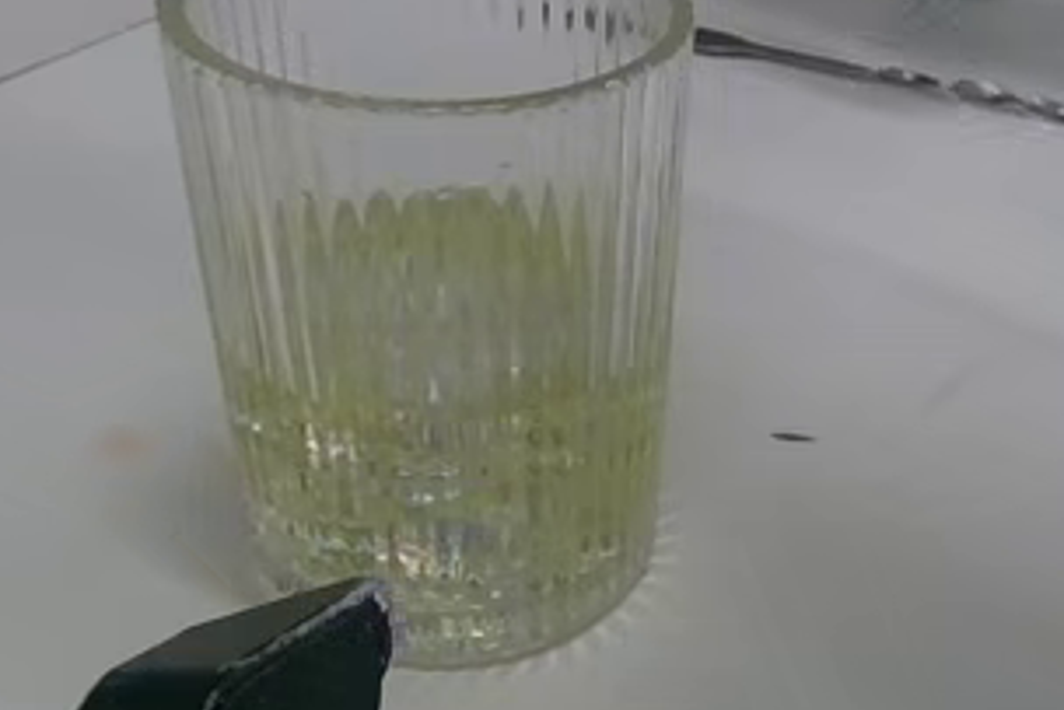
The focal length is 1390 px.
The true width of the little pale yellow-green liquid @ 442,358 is 0.065 meters.
